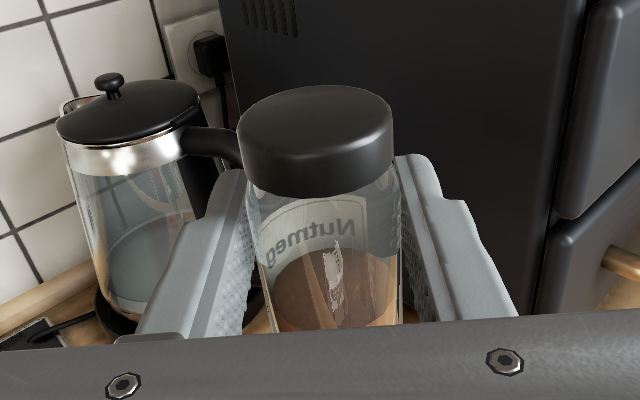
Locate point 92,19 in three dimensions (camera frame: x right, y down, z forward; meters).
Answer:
(-0.219, -0.174, 0.514)

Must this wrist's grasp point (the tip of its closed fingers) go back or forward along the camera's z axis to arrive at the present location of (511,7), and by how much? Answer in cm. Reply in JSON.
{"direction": "forward", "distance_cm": 13.7}

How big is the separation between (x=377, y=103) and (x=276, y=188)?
0.109ft

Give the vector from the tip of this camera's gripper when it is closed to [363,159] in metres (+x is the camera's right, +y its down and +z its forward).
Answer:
(0.008, -0.006, -0.044)

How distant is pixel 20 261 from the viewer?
551mm

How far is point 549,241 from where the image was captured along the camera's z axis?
1.184 feet

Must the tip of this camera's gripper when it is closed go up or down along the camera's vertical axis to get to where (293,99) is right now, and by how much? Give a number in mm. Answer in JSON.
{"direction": "up", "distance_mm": 23}

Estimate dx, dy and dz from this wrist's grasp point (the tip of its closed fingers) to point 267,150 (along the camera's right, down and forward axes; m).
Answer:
(-0.013, -0.008, -0.045)

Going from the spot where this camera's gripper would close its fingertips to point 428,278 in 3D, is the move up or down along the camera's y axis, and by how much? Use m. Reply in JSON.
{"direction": "down", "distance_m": 0.019}

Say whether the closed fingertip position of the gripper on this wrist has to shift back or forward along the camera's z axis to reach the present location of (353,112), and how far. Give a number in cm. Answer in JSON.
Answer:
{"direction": "back", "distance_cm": 3.5}

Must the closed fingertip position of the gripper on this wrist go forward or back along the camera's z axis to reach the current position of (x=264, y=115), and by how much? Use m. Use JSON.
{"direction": "back", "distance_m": 0.032}

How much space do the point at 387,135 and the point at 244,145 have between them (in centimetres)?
3.3

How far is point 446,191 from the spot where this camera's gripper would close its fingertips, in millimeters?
258

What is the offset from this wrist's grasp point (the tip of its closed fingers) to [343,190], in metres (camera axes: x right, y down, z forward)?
(0.004, 0.001, -0.042)

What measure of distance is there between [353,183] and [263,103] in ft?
0.115

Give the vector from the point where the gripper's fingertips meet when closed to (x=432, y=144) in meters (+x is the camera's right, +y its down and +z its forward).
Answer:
(0.081, -0.038, 0.229)

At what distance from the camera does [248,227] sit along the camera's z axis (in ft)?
0.471

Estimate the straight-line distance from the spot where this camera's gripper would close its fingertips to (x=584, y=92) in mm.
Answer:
204

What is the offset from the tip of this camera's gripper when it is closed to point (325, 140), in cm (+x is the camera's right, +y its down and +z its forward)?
(0.0, -1.0, -4.6)

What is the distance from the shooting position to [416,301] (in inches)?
4.89
